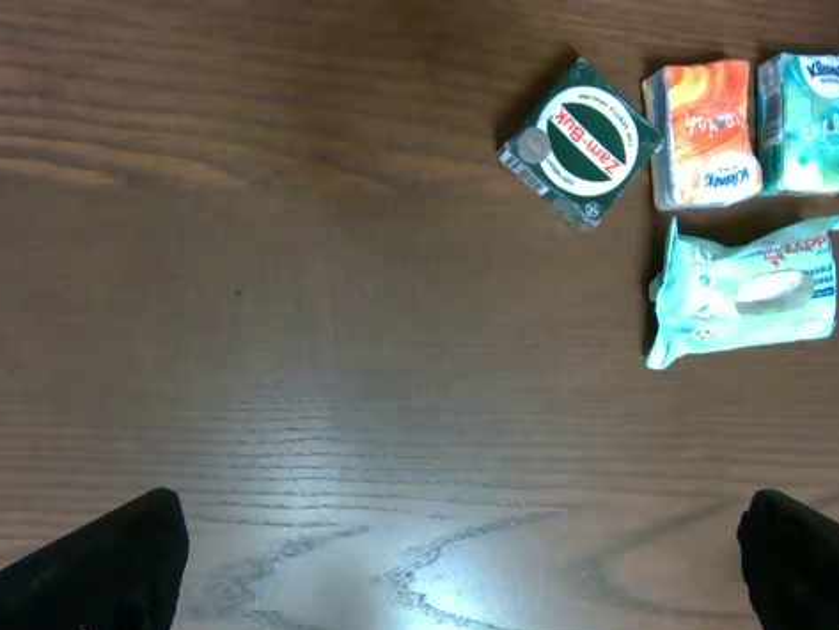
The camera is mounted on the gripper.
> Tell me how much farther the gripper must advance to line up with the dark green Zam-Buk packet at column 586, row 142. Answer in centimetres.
23.7 centimetres
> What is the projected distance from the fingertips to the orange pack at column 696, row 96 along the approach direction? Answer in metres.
0.250 metres
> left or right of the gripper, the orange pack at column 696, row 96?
right
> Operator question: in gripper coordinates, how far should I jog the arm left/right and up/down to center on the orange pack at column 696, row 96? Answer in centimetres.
12.4 centimetres to the right / 4.5 centimetres up
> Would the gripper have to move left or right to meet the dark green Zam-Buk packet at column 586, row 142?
right
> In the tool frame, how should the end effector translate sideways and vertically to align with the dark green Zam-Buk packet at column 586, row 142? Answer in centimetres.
6.6 centimetres to the right / 2.4 centimetres up
